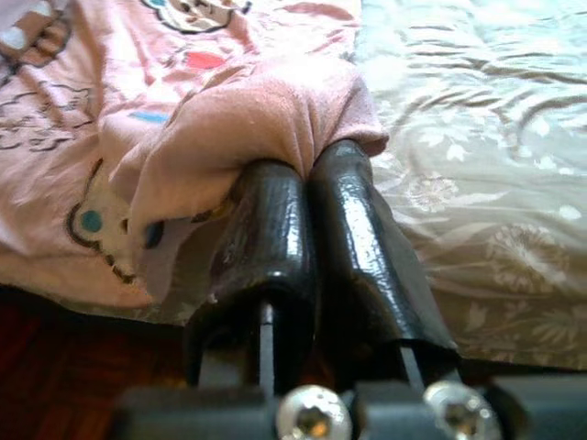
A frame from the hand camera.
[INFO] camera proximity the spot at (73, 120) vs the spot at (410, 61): the spot at (73, 120)
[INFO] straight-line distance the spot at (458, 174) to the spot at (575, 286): 17 cm
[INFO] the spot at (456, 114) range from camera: 51 cm
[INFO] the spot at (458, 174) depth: 45 cm
